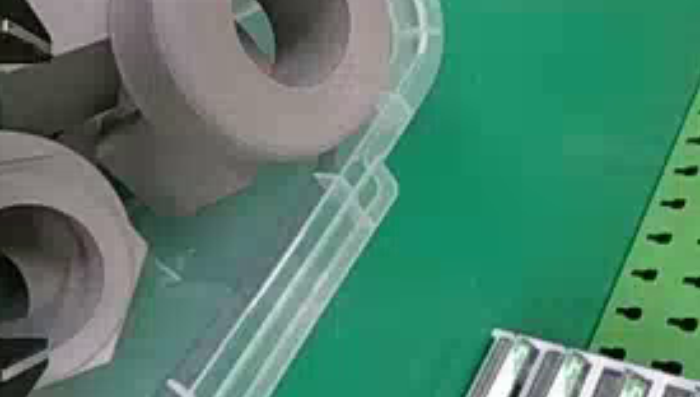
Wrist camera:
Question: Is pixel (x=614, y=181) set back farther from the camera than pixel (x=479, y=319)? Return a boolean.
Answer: True

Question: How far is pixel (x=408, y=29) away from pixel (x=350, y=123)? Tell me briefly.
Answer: Taking depth into account, pixel (x=408, y=29) and pixel (x=350, y=123) are 5.6 cm apart.

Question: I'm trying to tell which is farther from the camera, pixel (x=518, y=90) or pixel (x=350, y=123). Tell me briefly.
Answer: As for pixel (x=518, y=90) and pixel (x=350, y=123), the farther away is pixel (x=518, y=90).

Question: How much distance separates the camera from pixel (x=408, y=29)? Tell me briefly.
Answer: Measured from the camera, pixel (x=408, y=29) is 23.2 cm away.

